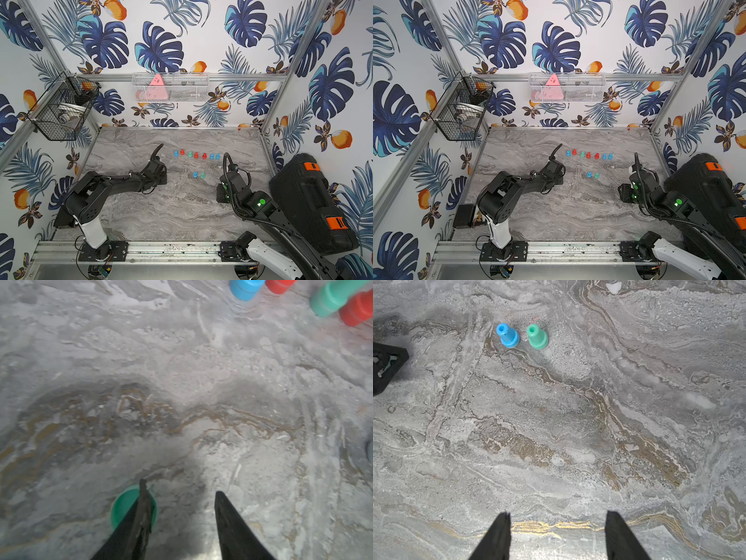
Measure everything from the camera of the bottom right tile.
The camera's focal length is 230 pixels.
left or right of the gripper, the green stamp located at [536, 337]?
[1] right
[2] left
[2]
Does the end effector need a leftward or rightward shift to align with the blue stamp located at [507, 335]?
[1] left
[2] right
[1]
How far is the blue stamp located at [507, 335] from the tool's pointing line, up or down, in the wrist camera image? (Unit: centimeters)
Up by 1.7 cm
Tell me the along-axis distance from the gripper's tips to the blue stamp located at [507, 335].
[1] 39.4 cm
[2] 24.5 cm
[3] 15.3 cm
[2]
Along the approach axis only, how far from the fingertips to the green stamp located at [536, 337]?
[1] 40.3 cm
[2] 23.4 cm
[2]
